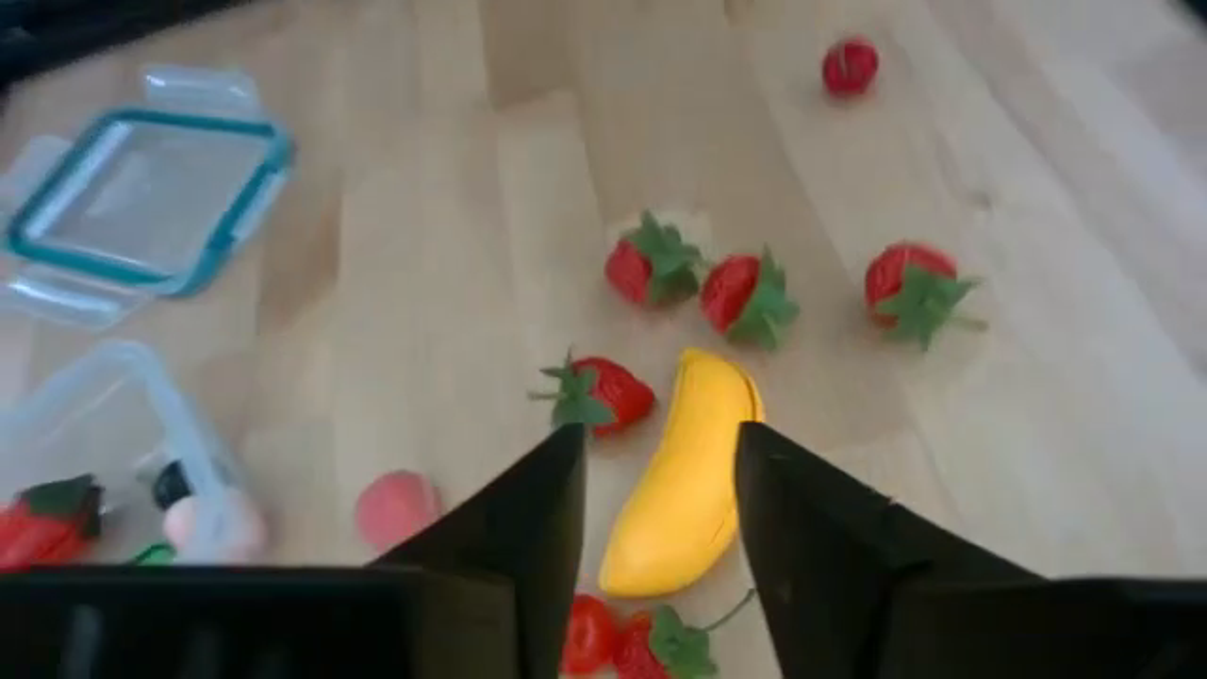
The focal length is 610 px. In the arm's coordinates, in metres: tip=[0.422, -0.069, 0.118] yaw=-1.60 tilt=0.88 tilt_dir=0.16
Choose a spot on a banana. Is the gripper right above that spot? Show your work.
Banana: pixel (676, 525)
Going straight down, the gripper lands at: (713, 556)
Offset right in the picture ≈ -0.010 m
Offset up in the picture ≈ 0.009 m
Picture right, in the arm's axes = (cos(yaw), sin(yaw)) = (cos(-1.60), sin(-1.60)) = (-0.029, -1.000)
Picture up, in the arm's axes = (-sin(yaw), cos(yaw)) = (1.000, -0.029)
Move = offset right * picture right + offset up * picture up = -0.010 * (-0.029, -1.000) + 0.009 * (1.000, -0.029) = (0.009, 0.010) m
New position = tip + move = (0.422, -0.069) + (0.009, 0.010) = (0.431, -0.059) m
Distance to move = sqrt(0.009^2 + 0.010^2) = 0.013 m
Lined up (within 0.02 m)? 0.013 < 0.02, so yes
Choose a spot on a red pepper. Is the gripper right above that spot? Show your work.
Red pepper: pixel (51, 515)
Going straight down, the gripper lands at: (713, 556)
Offset right in the picture ≈ -0.269 m
Offset up in the picture ≈ 0.023 m
Picture right, in the arm's axes = (cos(yaw), sin(yaw)) = (cos(-1.60), sin(-1.60)) = (-0.029, -1.000)
Picture up, in the arm's axes = (-sin(yaw), cos(yaw)) = (1.000, -0.029)
Move = offset right * picture right + offset up * picture up = -0.269 * (-0.029, -1.000) + 0.023 * (1.000, -0.029) = (0.031, 0.268) m
New position = tip + move = (0.422, -0.069) + (0.031, 0.268) = (0.453, 0.199) m
Distance to move = sqrt(0.031^2 + 0.268^2) = 0.270 m
Lined up (within 0.02 m)? 0.270 >= 0.02, so no
